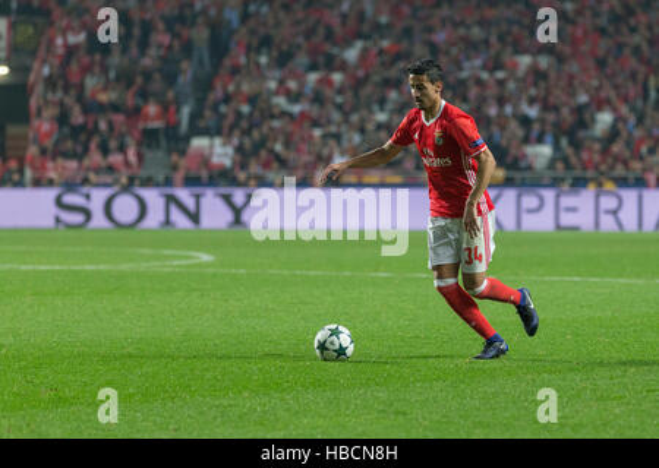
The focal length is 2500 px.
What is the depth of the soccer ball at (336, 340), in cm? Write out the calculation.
Opposite edges: (313, 342), (354, 342)
Actual span ≈ 27.8 cm
Apparent span = 354 - 313 = 41 px
Depth = focal length · actual span / apparent span = 2500 · 27.8 / 41 = 1695.1 cm
